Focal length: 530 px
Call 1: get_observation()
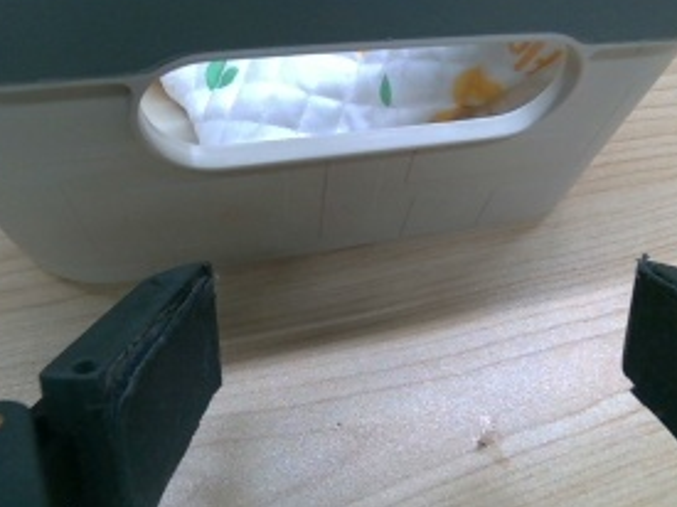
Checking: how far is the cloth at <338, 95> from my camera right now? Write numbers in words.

fifteen centimetres

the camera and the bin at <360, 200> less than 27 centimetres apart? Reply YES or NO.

YES

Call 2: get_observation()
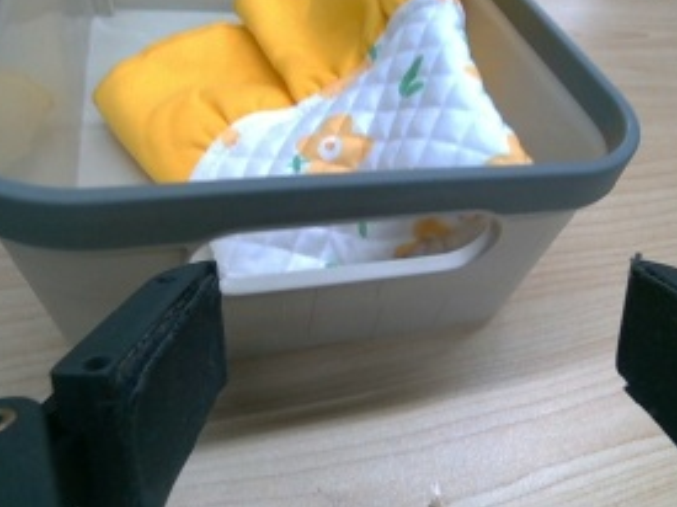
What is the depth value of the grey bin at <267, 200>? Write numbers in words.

twelve centimetres

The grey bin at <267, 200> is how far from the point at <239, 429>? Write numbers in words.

nine centimetres

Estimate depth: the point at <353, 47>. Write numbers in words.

twenty-two centimetres

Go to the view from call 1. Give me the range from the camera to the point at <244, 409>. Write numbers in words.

thirteen centimetres

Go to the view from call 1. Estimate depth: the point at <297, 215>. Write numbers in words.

thirteen centimetres

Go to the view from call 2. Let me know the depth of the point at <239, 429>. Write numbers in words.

seventeen centimetres

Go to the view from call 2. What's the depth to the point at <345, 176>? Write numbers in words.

twelve centimetres

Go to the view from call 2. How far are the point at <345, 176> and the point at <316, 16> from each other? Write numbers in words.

fourteen centimetres

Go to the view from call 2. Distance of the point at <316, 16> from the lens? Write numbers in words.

twenty-three centimetres

